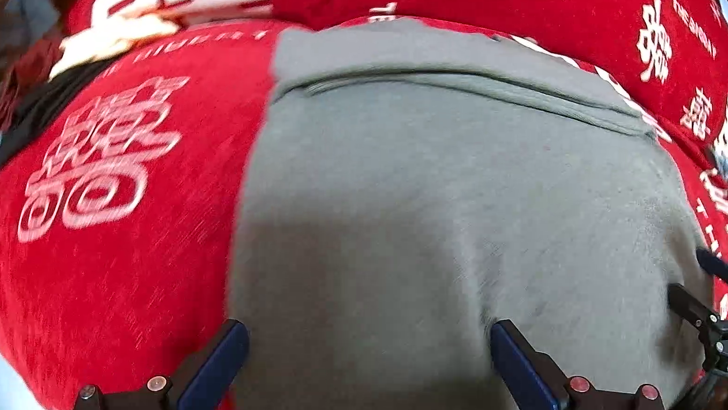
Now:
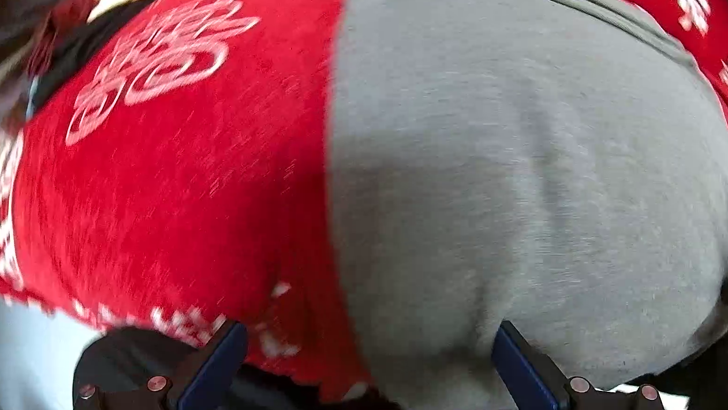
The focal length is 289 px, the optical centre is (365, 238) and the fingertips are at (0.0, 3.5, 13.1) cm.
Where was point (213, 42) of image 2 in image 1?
[136, 165]
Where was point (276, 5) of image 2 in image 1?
[204, 112]
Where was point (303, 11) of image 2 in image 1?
[226, 127]
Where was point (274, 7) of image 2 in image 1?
[201, 115]
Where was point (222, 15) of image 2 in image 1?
[150, 122]
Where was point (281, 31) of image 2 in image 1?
[200, 156]
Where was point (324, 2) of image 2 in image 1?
[249, 112]
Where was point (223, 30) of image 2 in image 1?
[147, 147]
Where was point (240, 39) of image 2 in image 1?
[160, 164]
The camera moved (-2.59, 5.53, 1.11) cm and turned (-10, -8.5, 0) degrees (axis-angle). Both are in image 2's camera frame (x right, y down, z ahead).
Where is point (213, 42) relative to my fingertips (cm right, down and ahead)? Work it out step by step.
Same point in image 1: (136, 165)
Lens distortion: too large to triangulate
Depth by eye ≈ 13.6 cm
Right of the camera ≈ -9.9 cm
Down from the camera ≈ -12.7 cm
Offset = (right, down, depth) − fingertips = (-9.9, -12.7, 13.6) − (0.0, 3.5, 13.1) = (-9.9, -16.2, 0.5) cm
If I closed now, would that point be between the fingertips? no
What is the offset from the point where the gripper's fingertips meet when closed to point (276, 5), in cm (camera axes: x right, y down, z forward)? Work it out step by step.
Same point in image 1: (204, 112)
Lens distortion: too large to triangulate
Depth by eye ≈ 14.6 cm
Right of the camera ≈ -6.2 cm
Down from the camera ≈ -16.3 cm
Offset = (right, down, depth) − fingertips = (-6.2, -16.3, 14.6) − (0.0, 3.5, 13.1) = (-6.2, -19.8, 1.5) cm
If I closed now, would that point be between the fingertips? no
